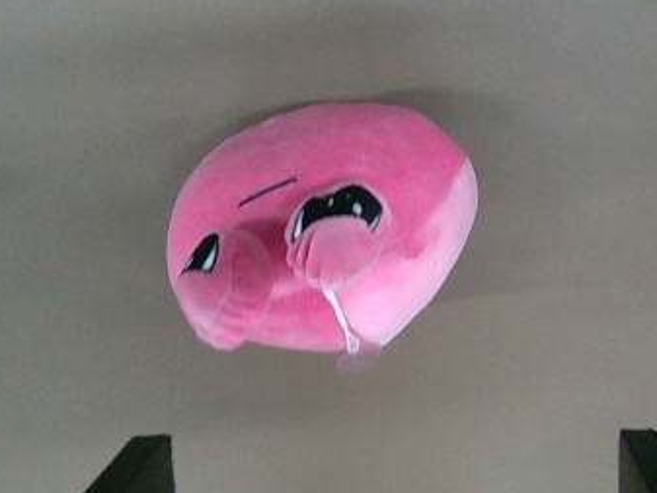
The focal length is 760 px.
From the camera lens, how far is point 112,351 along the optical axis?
61.0 cm

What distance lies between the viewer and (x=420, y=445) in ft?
1.992

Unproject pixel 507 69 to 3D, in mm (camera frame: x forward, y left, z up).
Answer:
(483, -119, 118)

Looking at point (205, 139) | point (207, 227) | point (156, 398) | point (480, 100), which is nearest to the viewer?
point (207, 227)

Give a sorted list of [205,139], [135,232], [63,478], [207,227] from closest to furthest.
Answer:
[207,227] → [205,139] → [135,232] → [63,478]

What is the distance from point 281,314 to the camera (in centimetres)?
41.6

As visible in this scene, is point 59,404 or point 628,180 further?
point 59,404

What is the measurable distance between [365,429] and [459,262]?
160 mm

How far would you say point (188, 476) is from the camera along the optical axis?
0.646m

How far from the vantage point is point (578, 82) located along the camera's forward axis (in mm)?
479

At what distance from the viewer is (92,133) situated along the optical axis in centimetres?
54.3

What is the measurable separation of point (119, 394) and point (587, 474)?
0.372m

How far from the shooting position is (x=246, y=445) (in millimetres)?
627

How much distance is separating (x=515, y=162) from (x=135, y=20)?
0.271 meters

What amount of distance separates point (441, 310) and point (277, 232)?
20.9cm

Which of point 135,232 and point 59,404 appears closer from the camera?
point 135,232

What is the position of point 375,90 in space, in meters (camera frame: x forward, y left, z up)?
(0.502, -0.032, 0.105)

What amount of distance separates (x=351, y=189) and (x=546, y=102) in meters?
0.196

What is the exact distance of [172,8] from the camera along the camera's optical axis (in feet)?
1.643

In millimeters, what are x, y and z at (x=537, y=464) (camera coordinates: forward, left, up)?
(601, -167, -174)

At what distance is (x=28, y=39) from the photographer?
0.523 metres

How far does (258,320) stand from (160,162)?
0.217 meters
